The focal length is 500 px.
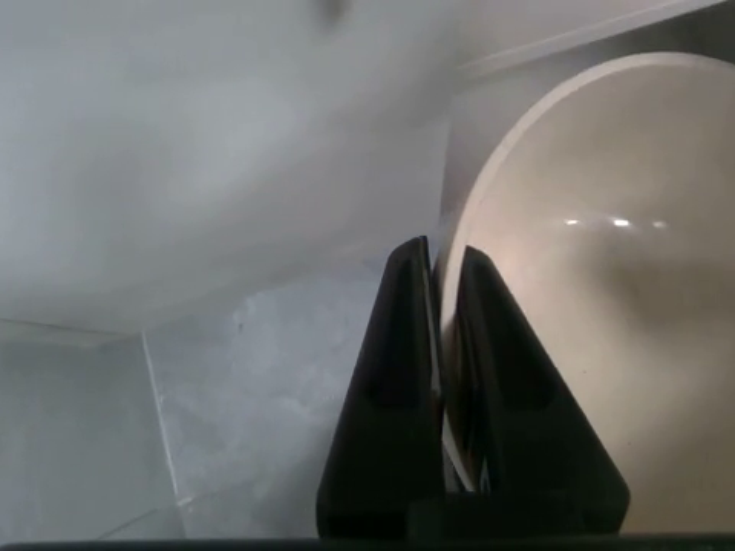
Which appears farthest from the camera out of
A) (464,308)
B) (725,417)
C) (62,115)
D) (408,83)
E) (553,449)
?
(408,83)

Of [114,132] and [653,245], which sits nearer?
[653,245]

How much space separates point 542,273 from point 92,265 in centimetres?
31.6

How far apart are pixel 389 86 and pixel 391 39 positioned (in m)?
0.039

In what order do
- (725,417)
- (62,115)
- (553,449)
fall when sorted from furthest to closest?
1. (62,115)
2. (725,417)
3. (553,449)

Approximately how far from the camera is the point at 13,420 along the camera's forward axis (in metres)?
0.465

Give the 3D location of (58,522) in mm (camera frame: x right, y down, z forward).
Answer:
(-289, 233, 484)

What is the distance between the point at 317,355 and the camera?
0.677 metres

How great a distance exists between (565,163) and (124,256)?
31.6 cm

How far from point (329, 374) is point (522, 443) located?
615 mm

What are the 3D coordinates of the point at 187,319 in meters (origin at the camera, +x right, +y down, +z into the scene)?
(-0.243, 0.060, 0.695)

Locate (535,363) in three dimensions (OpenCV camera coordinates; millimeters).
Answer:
(28, 15, 81)

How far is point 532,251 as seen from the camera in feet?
0.529

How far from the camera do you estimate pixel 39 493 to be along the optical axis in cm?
47.2

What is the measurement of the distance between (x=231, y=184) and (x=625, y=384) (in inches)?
9.49

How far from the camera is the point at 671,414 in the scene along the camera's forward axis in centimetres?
15.8

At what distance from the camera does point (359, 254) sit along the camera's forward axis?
1.858 feet

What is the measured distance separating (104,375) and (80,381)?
1.77 inches

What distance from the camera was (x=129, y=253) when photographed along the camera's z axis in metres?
0.359

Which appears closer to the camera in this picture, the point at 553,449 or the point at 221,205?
the point at 553,449

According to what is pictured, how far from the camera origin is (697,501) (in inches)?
5.55

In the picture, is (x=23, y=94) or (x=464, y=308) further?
(x=23, y=94)

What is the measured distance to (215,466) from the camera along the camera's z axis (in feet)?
2.178
